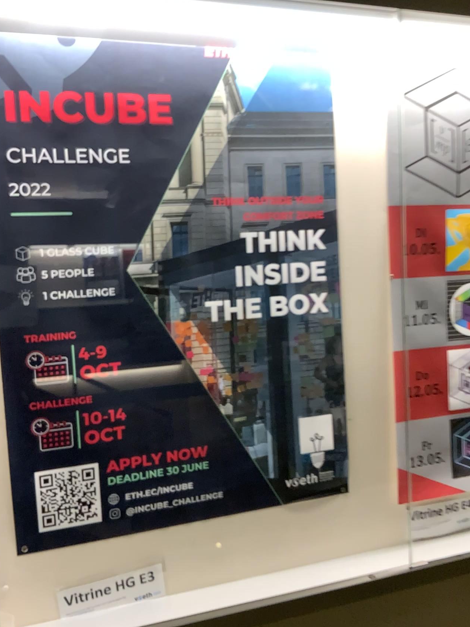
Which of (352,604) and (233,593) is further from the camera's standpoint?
(352,604)

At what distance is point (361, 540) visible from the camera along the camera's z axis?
5.39 feet

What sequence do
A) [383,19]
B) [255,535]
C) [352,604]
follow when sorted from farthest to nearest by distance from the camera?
1. [352,604]
2. [255,535]
3. [383,19]

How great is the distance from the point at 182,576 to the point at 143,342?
59 centimetres

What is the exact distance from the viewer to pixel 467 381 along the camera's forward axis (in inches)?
67.1

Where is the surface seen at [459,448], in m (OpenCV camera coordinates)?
(0.64, 0.38, 1.71)

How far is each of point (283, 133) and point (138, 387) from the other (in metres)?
0.71

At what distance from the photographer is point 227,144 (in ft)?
4.70

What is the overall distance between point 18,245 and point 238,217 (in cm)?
51

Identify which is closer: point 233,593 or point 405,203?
point 233,593

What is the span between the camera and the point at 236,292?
147cm

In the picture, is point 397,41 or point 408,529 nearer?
point 397,41

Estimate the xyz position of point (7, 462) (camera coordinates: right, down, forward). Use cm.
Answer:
(-50, 33, 133)

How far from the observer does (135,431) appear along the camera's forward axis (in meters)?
1.42

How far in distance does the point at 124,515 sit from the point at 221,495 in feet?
0.79

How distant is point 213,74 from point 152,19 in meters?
0.20

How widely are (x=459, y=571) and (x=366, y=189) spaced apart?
113cm

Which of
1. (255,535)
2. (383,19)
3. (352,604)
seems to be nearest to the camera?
(383,19)

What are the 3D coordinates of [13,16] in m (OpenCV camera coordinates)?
(-0.44, -0.59, 1.18)

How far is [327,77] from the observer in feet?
4.96

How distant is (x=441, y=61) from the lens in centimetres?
152

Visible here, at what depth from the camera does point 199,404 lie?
4.80 feet

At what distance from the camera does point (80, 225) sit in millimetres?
1340
